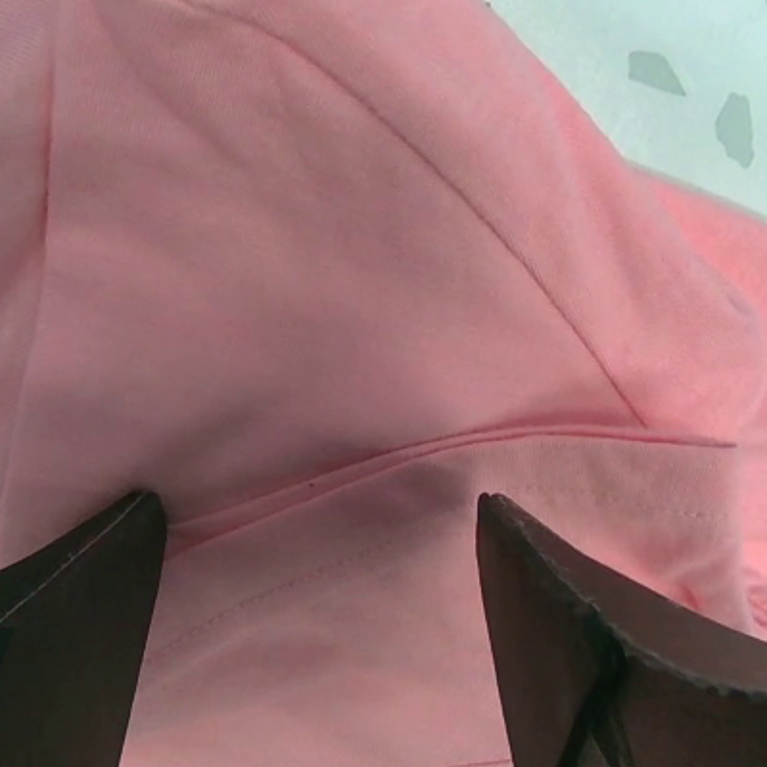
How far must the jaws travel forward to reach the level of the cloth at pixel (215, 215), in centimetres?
About 2.7 cm.
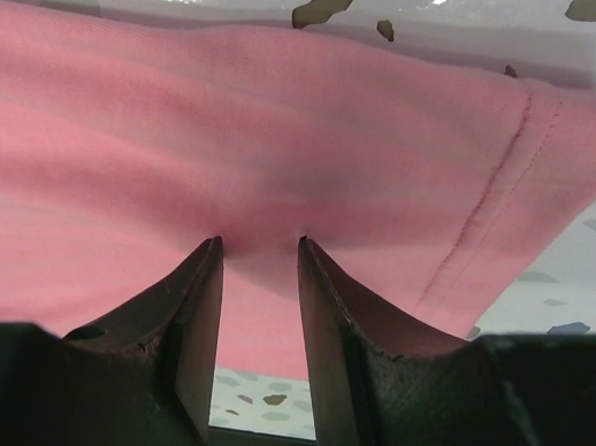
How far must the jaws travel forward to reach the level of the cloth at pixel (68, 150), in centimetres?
About 2.7 cm.
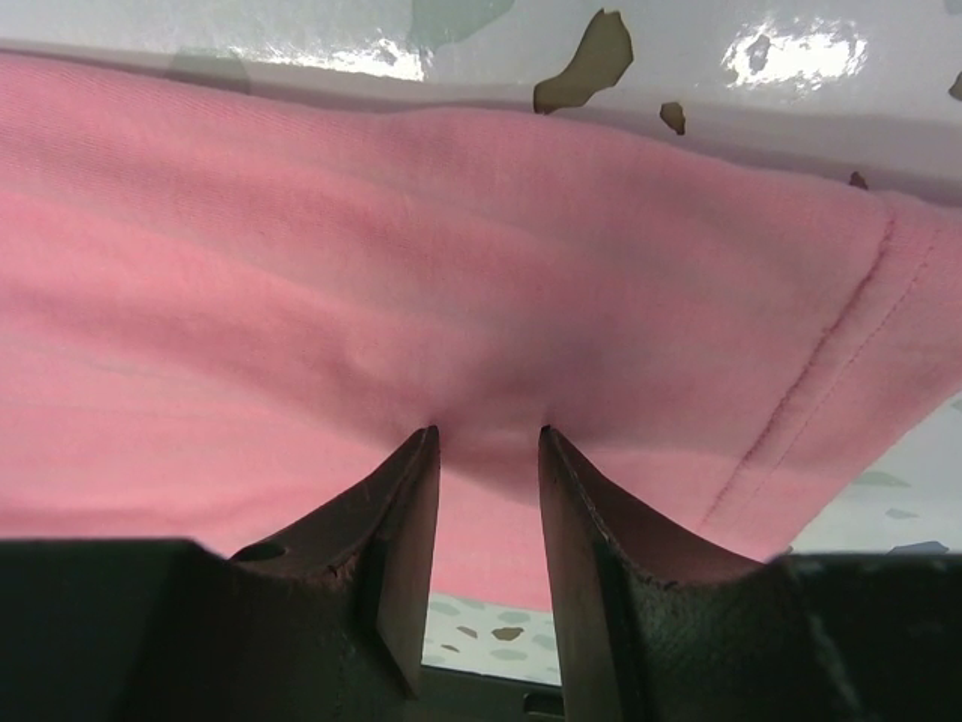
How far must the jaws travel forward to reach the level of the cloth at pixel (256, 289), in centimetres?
About 2.1 cm.
